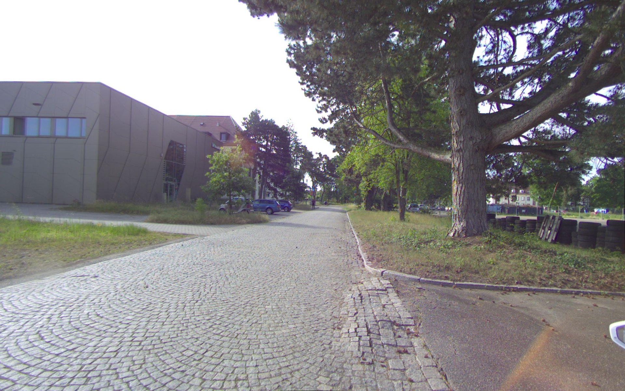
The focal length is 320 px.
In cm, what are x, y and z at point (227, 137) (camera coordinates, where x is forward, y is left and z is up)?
(6673, 1818, 1199)

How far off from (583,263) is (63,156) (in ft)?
111

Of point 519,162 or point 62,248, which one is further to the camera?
point 519,162

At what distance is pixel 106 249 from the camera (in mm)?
8100

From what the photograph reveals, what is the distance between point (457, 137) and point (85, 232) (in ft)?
41.2

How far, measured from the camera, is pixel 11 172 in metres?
27.1

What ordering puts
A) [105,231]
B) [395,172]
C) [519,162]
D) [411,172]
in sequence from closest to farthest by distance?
[105,231] < [519,162] < [395,172] < [411,172]

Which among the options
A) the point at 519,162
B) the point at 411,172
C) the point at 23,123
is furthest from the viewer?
the point at 23,123

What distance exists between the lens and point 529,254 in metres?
7.41

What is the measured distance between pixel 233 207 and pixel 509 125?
724 inches

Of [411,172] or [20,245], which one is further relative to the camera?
[411,172]

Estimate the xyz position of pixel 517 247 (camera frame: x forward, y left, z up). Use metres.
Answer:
(7.93, -5.01, -1.19)

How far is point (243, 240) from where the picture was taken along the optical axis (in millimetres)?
10746

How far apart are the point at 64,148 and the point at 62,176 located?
85.8 inches

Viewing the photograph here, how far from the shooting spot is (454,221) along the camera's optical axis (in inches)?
374

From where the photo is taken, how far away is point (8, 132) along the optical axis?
90.0ft

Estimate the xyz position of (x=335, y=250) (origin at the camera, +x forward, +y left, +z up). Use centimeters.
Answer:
(950, -62, -151)

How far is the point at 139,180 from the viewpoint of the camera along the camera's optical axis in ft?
106

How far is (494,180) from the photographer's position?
14.7 m

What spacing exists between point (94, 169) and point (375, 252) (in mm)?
27474

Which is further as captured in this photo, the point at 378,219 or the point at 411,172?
the point at 411,172

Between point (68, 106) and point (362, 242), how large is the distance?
93.8ft

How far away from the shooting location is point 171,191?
38.5m
